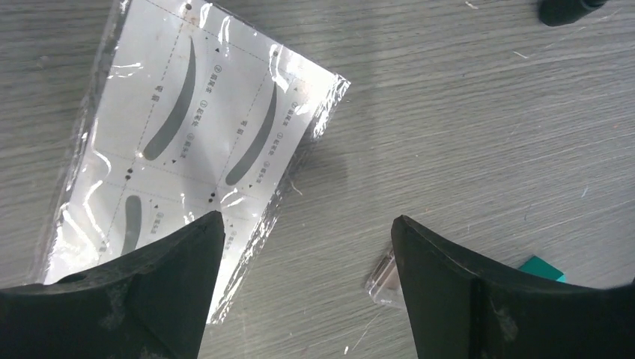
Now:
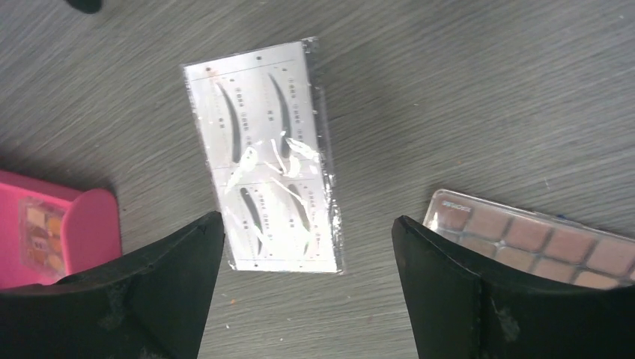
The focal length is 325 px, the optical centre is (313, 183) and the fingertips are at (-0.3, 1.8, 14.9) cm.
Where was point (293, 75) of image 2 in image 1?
[300, 101]
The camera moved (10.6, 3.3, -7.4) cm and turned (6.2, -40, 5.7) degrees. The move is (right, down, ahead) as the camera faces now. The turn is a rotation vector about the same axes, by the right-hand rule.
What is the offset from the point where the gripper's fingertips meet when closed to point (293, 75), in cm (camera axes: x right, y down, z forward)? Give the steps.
Same point in image 1: (300, 101)
Lens distortion: small
Corrected for the turn = (300, 101) rotated by (-6.2, 40, -5.7) degrees = (551, 112)
Shift in x = 551 - 293 = 258 px
Pixels from centre = 551 - 313 = 238 px
Depth = (focal length * move right - pixels from centre * move ahead) / shift = (325 * 10.6 - 238 * (-7.4)) / 258 = (3445 - (-1761.2)) / 258 = 5206.2 / 258 = 20.2 cm
Right of the camera = (x - centre x) * depth / focal length = (293 - 313) * 20.2 / 325 = -1.2 cm
Down from the camera = (y - centre y) * depth / focal length = (75 - 183) * 20.2 / 325 = -6.7 cm
From the fingertips = (right, down, depth) - fingertips = (-1.2, -6.7, 20.2) - (-0.3, 1.8, 14.9) = (-0.9, -8.5, 5.3) cm
Would the fingertips close on that exact spot? no
